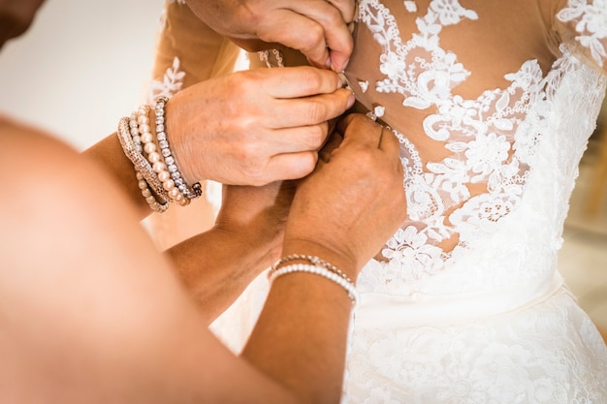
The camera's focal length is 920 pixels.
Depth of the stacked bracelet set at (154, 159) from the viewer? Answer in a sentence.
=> From where the picture was taken, the stacked bracelet set at (154, 159) is about 631 millimeters away.
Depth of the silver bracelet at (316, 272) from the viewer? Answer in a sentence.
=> From where the picture was taken, the silver bracelet at (316, 272) is about 548 millimeters away.
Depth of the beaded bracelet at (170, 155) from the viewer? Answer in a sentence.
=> From where the picture was taken, the beaded bracelet at (170, 155) is about 632 millimeters away.
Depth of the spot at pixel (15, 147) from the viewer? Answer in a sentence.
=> From where the picture was taken, the spot at pixel (15, 147) is about 459 millimeters away.
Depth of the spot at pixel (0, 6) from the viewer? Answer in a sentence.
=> From where the picture was taken, the spot at pixel (0, 6) is about 476 millimeters away.
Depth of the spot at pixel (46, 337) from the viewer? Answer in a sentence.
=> From where the picture was taken, the spot at pixel (46, 337) is about 444 millimeters away.
